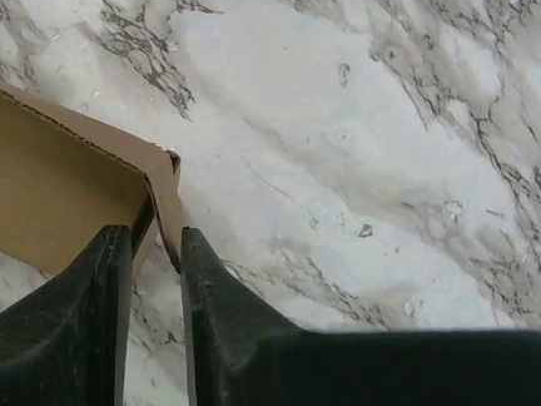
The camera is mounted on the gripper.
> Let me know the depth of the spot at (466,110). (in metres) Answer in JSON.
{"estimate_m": 0.292}
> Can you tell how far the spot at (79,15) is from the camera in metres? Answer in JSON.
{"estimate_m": 0.260}
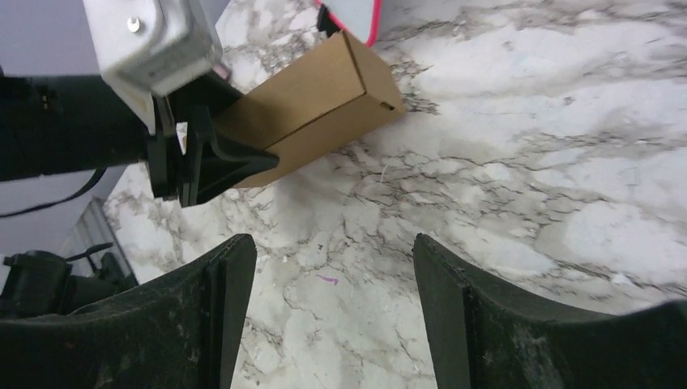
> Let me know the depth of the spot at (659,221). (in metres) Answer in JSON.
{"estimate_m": 0.211}
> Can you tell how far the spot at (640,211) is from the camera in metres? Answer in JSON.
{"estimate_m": 0.218}
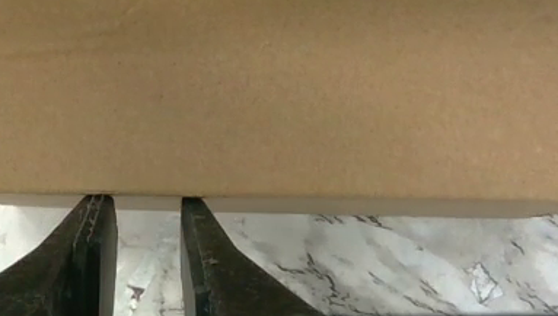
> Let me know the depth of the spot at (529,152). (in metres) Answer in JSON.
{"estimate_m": 0.124}
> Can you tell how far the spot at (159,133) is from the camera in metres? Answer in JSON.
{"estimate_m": 0.136}
